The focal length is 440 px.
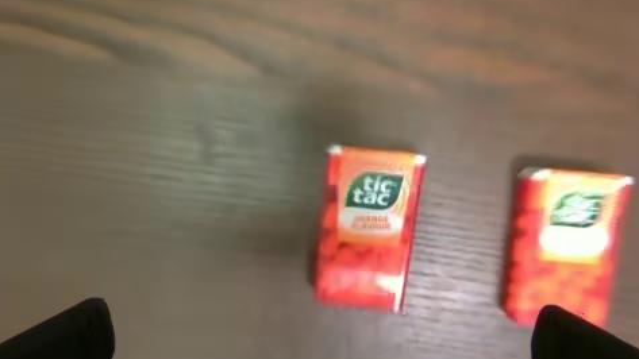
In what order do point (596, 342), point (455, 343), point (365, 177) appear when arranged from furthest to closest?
point (455, 343)
point (365, 177)
point (596, 342)

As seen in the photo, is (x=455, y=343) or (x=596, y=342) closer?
(x=596, y=342)

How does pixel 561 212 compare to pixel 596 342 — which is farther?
pixel 561 212

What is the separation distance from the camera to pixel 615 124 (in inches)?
7.26

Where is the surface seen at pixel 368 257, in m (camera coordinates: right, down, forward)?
(0.019, 0.031, 0.174)

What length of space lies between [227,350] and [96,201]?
8.6 cm

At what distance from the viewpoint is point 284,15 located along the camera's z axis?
0.181 metres

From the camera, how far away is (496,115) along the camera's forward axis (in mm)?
184

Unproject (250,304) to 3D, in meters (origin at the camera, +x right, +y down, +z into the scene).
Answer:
(-0.030, 0.054, 0.190)

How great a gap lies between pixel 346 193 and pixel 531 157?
8.2 centimetres

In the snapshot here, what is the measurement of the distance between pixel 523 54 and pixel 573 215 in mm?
69

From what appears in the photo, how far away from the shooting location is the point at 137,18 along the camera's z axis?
0.181m

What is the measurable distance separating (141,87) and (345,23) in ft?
0.296

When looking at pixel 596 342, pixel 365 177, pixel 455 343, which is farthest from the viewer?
pixel 455 343

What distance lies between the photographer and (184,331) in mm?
191

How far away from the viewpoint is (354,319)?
0.627ft

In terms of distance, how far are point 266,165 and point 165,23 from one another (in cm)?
7.3

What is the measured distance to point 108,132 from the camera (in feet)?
0.607

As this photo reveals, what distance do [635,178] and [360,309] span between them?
0.426ft

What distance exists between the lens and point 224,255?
189 millimetres

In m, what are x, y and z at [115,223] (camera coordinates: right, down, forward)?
(-0.088, 0.019, 0.188)

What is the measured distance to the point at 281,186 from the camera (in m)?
0.187

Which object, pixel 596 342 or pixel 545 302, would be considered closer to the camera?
pixel 596 342
